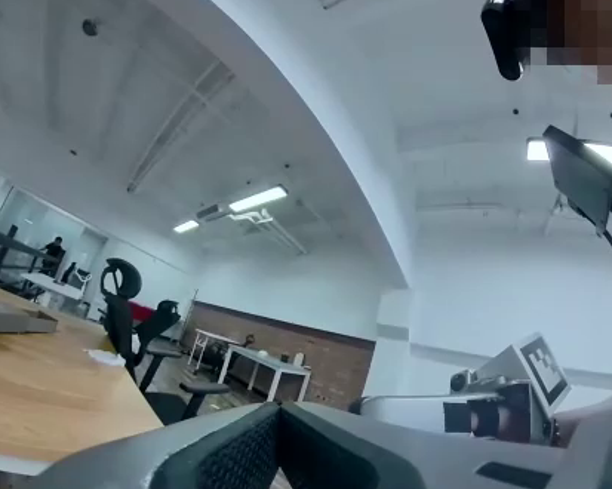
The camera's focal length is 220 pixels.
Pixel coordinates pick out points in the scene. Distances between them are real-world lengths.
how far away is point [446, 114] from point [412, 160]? 0.61 m.
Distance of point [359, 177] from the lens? 1.59 m.
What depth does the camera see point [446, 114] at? 2.09 m.
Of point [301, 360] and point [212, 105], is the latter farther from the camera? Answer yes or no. No.
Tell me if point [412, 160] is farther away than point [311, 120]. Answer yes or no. Yes.
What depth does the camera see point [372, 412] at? 0.12 m.
